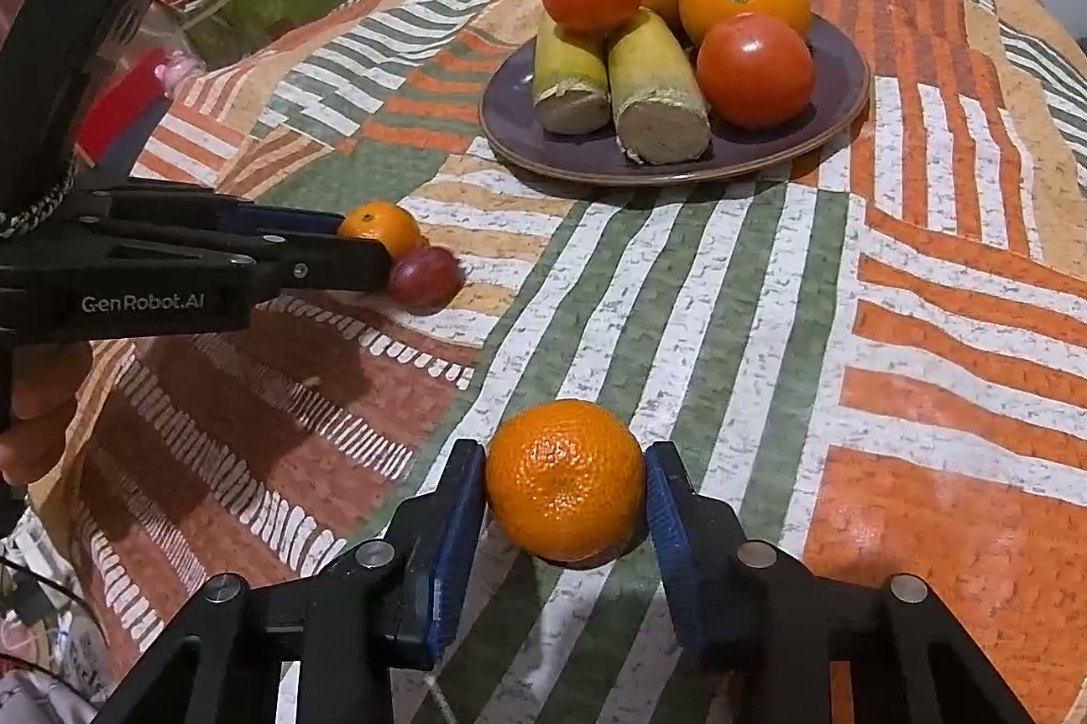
1. how wide the small dark red fruit located at (428, 278) is? Answer in millimeters. Reply in plain English.
Width-wise, the small dark red fruit located at (428, 278) comes in at 26 mm.
